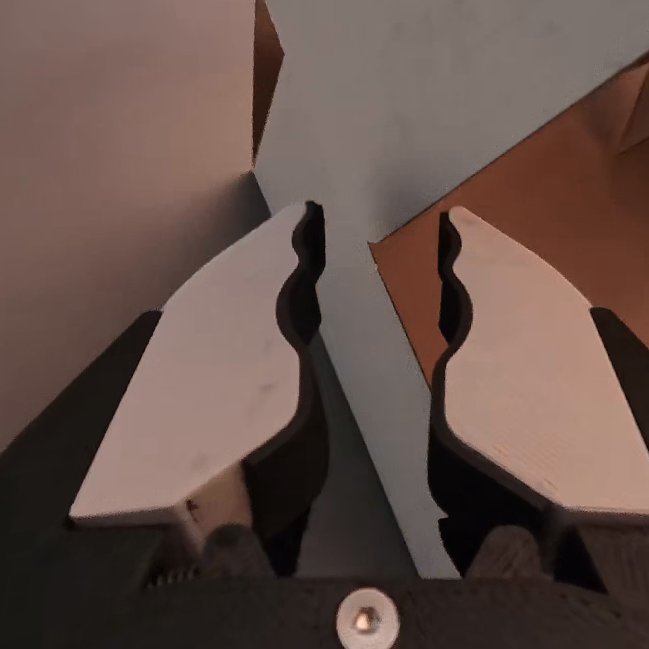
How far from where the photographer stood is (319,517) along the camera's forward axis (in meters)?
0.258

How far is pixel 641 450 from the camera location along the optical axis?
6.8cm

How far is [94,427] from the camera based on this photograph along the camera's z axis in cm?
8.0

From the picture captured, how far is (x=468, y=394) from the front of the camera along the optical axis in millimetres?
78

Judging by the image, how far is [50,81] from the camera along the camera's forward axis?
258 millimetres

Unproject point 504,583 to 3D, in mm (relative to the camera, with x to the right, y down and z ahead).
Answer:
(18, 25, 55)

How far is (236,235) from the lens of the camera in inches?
10.51

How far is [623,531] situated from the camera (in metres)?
0.062

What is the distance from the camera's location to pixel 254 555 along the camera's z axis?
64mm

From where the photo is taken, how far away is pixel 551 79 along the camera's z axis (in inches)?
3.12
